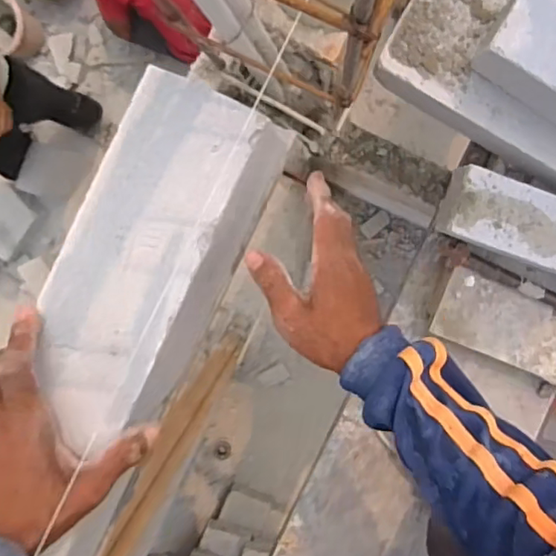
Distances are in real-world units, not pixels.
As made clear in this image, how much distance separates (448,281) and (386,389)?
0.49m

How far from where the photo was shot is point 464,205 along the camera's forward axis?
73.7 centimetres

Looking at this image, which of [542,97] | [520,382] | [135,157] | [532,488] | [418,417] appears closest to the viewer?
[532,488]

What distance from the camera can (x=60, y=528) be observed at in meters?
0.43

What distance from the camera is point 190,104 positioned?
1.481ft

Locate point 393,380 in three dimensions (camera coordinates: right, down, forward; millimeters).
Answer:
(83, 68, 401)

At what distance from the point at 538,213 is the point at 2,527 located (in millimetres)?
650

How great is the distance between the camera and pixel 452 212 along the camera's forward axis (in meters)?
0.75

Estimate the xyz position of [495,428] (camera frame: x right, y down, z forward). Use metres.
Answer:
(0.152, 0.101, 0.389)

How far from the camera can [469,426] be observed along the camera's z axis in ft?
1.27

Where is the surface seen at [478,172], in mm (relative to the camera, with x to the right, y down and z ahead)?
(276, -145, 727)

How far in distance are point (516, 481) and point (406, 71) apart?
1.755ft

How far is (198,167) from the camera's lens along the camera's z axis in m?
0.46

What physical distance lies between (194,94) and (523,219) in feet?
1.63

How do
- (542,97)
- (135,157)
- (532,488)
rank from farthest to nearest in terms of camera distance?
(542,97), (135,157), (532,488)

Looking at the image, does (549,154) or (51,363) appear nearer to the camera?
(51,363)

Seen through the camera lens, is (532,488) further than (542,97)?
No

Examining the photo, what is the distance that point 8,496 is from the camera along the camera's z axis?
1.433ft

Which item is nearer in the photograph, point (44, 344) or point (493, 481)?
point (493, 481)

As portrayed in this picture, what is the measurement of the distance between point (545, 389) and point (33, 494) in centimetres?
76.4

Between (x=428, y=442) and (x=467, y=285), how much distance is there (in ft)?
1.65

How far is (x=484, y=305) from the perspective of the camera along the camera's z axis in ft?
2.81

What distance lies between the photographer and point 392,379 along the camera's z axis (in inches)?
15.81
